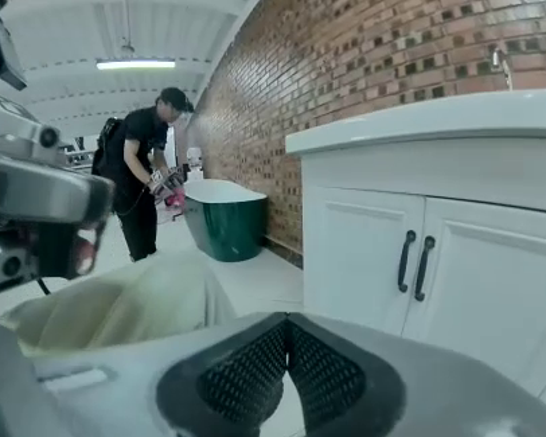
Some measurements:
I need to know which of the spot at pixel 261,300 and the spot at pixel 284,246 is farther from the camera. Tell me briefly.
The spot at pixel 284,246.
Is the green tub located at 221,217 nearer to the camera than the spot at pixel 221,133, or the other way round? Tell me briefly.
The closer one is the green tub located at 221,217.
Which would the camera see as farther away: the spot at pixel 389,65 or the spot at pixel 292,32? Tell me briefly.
That would be the spot at pixel 292,32.
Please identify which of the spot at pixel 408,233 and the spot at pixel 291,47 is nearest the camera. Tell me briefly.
The spot at pixel 408,233, by the look of it.
